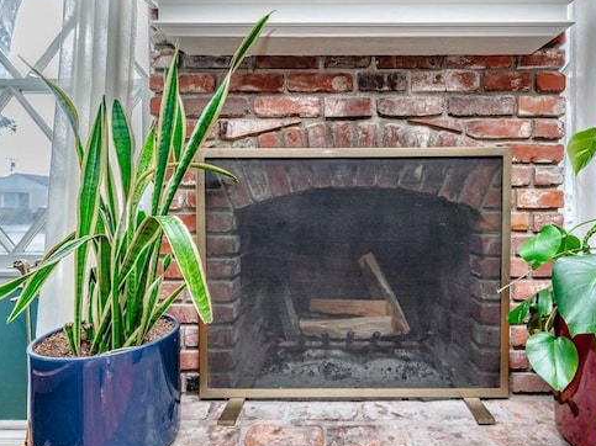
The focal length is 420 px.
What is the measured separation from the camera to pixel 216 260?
45.6 inches

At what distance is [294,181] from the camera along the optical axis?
112cm

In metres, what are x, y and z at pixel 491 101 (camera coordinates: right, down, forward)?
(0.52, -0.33, 1.08)

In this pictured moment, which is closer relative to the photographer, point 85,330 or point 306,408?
point 85,330

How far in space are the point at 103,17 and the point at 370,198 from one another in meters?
0.84

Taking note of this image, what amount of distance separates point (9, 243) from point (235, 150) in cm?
101

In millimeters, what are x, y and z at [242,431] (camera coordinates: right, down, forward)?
(-126, 484, 1007)

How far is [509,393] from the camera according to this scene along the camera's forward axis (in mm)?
1106

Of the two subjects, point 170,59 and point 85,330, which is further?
point 170,59

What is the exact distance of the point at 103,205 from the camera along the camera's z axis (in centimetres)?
93

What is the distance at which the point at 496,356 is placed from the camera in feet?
3.63

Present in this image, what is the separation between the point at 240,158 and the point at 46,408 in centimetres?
66

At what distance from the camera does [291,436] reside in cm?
97

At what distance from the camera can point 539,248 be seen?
76 cm

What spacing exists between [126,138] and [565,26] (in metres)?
1.02

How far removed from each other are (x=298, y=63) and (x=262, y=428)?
0.92m

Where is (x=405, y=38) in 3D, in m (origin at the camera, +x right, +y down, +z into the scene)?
(0.26, -0.44, 0.98)

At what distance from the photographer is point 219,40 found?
40.5 inches

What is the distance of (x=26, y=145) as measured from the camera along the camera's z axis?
1573mm

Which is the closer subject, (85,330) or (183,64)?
(85,330)

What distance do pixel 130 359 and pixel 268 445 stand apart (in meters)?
0.36
